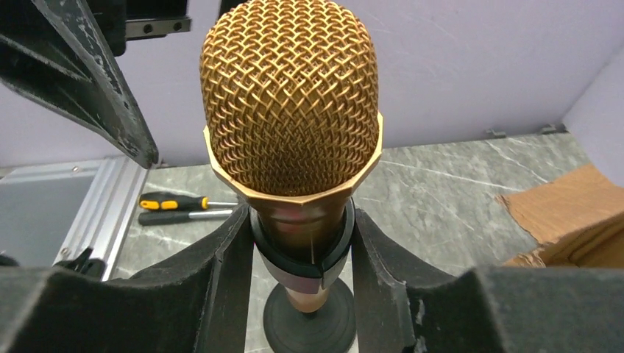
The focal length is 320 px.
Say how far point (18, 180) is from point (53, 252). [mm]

196 millimetres.

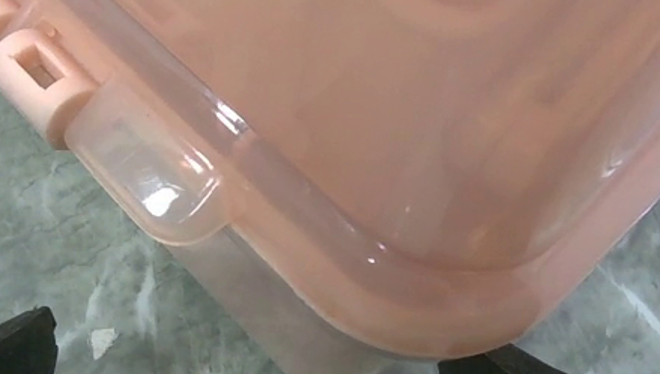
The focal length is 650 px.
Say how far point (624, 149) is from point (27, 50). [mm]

86 millimetres.

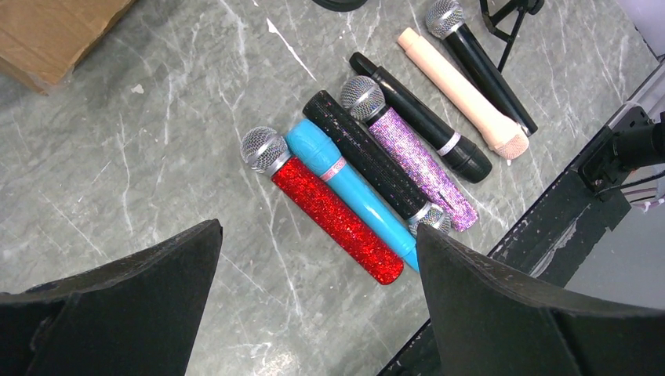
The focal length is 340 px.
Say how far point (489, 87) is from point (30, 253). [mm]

579 millimetres.

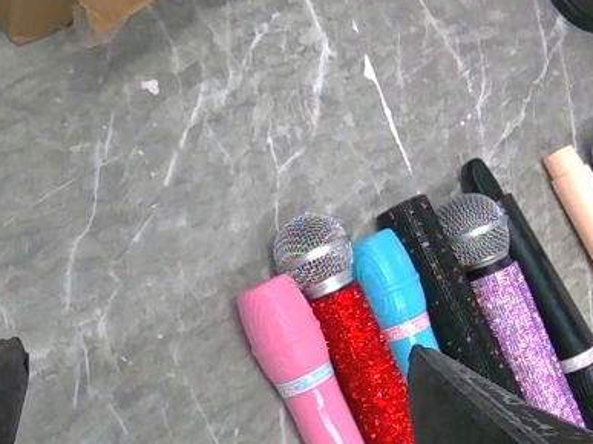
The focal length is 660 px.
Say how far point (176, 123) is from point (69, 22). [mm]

92 millimetres.

